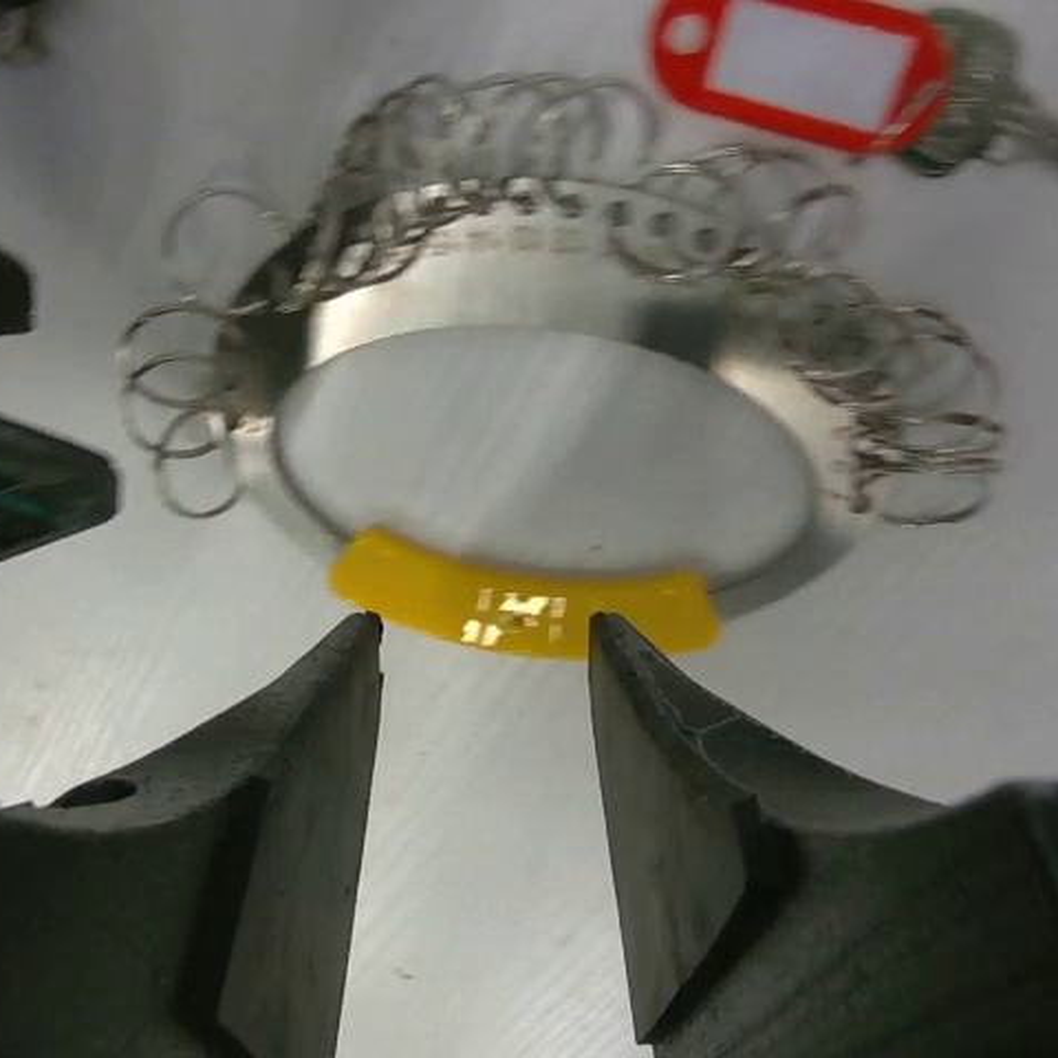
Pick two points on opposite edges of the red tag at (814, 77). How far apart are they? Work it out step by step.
True span ≈ 4.8 cm
Endpoints: (657, 77), (948, 77)
Span in pixels = 948 - 657 = 291 px
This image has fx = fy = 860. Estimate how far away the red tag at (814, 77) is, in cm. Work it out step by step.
Distance from the camera = focal length × true span / span in pixels = 860 × 4.8 / 291 = 14.2 cm
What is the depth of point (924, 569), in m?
0.171
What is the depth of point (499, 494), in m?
0.175
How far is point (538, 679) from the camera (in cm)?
18.9
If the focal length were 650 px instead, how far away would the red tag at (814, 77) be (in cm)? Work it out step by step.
Distance from the camera = focal length × true span / span in pixels = 650 × 4.8 / 291 = 10.7 cm
